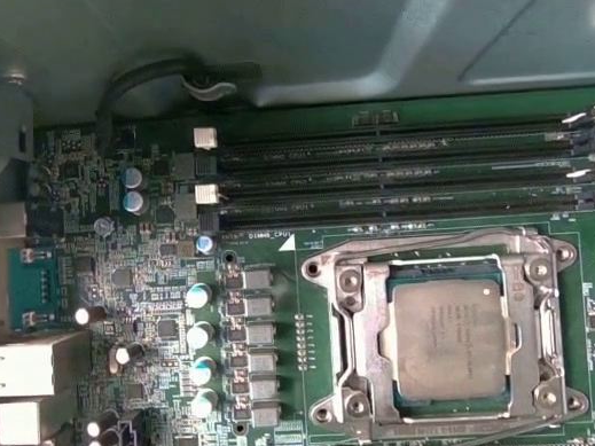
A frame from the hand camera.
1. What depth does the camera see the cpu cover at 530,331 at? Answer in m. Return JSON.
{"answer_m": 0.17}
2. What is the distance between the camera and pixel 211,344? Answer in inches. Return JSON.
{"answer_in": 7}
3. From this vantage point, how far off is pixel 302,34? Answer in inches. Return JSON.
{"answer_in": 5}
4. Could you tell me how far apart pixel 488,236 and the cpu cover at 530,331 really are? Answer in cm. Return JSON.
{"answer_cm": 4}
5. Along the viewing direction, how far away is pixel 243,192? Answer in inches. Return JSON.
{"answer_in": 7}
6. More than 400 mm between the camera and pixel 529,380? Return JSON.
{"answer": false}
